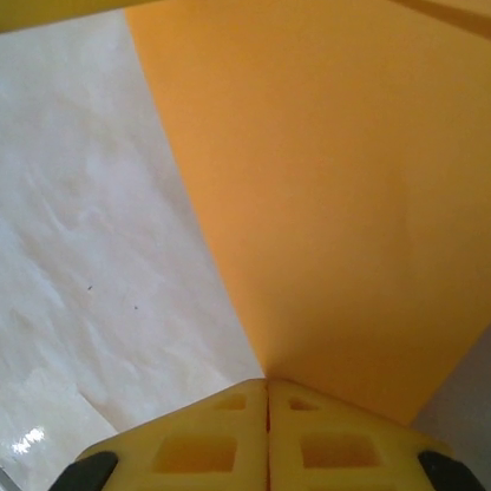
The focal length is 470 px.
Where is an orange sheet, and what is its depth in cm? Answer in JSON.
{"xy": [386, 163], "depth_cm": 6.9}
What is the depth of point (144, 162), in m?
0.10
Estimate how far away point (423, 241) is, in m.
0.07
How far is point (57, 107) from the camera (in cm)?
10.6
